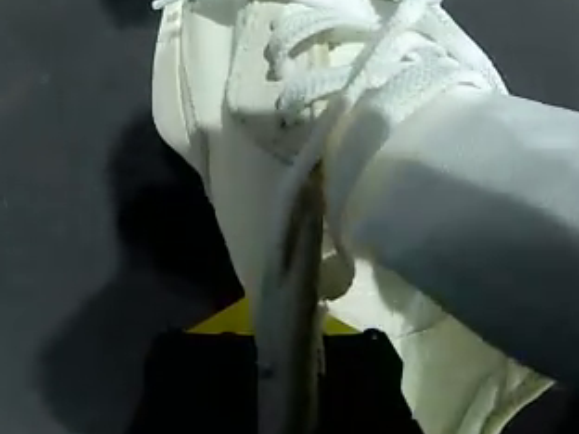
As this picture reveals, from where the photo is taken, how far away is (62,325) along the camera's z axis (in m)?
0.215

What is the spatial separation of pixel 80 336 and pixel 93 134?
0.418 feet

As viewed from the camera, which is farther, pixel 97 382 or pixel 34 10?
pixel 97 382

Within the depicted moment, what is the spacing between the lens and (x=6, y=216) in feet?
0.655

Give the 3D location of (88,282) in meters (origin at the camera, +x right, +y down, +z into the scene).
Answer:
(-0.121, 0.044, 0.215)

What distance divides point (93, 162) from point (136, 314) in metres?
0.094

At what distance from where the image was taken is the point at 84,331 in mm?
218

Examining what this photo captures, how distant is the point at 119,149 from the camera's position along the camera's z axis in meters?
0.208

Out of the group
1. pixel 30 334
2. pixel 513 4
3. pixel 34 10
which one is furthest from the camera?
pixel 513 4

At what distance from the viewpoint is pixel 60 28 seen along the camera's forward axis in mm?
190

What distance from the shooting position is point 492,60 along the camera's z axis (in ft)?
0.801

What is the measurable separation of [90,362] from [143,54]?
197mm

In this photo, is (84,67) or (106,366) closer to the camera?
(84,67)

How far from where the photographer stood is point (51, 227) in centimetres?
20.6

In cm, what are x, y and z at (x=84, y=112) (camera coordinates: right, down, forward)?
(-12.0, -5.7, 20.1)

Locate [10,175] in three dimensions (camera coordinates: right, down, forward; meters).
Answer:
(-0.172, -0.018, 0.197)

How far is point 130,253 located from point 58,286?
0.056 metres

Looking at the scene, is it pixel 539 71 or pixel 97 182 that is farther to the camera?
pixel 539 71

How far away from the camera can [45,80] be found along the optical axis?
193 mm

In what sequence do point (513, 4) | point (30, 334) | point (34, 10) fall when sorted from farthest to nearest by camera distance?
point (513, 4), point (30, 334), point (34, 10)

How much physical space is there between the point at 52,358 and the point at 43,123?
15.3 cm

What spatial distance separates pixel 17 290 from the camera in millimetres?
207

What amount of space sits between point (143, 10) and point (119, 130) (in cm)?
7.4
